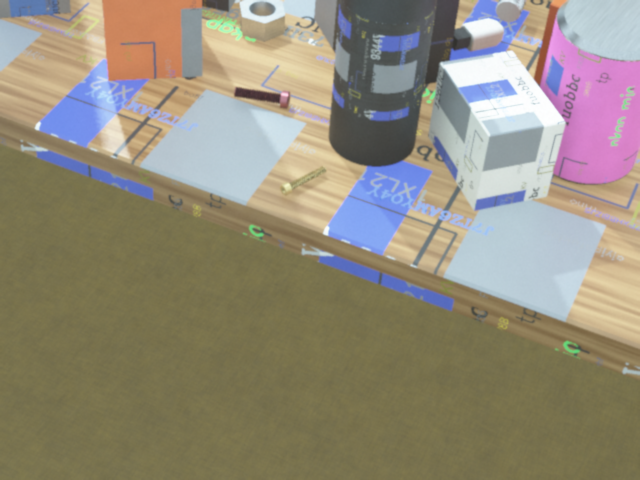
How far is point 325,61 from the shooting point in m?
0.922

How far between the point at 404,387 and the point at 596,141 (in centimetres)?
97.8

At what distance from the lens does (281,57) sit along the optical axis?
0.922 meters

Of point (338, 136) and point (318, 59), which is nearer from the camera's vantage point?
point (338, 136)

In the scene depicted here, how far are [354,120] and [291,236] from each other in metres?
0.087

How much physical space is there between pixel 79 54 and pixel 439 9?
262 mm

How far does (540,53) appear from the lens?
0.900 m

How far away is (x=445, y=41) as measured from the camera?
0.887 metres

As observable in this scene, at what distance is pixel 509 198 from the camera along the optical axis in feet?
2.684

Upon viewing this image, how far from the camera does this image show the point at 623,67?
2.521 feet

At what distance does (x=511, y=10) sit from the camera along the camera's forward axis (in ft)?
3.130

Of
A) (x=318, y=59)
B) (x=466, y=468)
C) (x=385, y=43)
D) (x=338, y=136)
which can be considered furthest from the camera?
(x=466, y=468)

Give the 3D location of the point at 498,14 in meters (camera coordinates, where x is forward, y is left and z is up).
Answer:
(0.960, -0.137, 0.173)

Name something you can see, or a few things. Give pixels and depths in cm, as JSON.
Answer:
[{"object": "plug", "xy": [478, 35], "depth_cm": 93.2}, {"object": "nut", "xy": [262, 19], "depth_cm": 92.5}]

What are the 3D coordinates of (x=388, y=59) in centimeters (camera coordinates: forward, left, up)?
(77.9, -4.3, 11.2)

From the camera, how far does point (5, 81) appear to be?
88.1 cm

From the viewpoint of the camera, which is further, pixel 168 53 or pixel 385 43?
pixel 168 53

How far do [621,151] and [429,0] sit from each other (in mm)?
168
